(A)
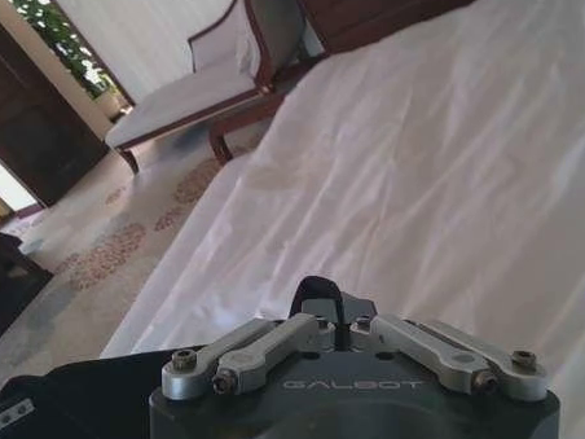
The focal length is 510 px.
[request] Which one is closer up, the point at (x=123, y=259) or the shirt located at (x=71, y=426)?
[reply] The shirt located at (x=71, y=426) is closest.
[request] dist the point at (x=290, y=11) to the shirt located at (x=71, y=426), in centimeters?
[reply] About 327 cm apart.
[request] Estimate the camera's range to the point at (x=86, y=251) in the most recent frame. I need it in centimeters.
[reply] The depth is 340 cm.
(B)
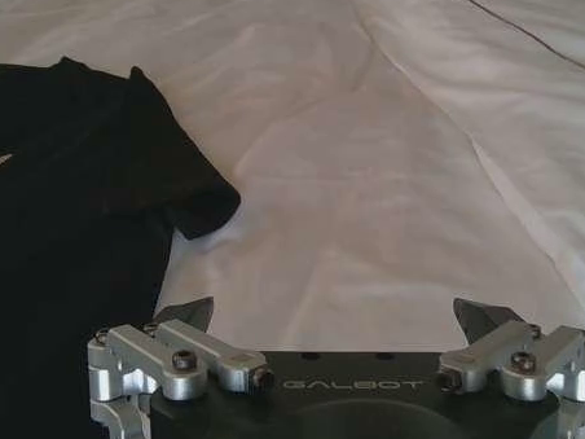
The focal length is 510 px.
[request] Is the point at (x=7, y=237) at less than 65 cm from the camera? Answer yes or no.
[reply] yes
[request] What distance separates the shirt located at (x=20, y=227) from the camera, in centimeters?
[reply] The shirt located at (x=20, y=227) sits about 39 cm away.
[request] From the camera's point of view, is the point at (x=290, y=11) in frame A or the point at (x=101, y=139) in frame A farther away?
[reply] The point at (x=101, y=139) in frame A, I'd say.
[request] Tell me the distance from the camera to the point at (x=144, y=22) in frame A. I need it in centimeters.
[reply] Its depth is about 405 cm.
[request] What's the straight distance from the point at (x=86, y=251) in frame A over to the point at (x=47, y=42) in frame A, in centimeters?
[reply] My estimate is 263 cm.
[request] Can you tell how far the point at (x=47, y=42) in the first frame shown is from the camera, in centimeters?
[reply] About 488 cm from the camera.
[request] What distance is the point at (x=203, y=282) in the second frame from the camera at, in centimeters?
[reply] Roughly 37 cm from the viewpoint.
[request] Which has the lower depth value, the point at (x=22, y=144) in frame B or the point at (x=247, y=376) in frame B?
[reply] The point at (x=247, y=376) in frame B, I think.
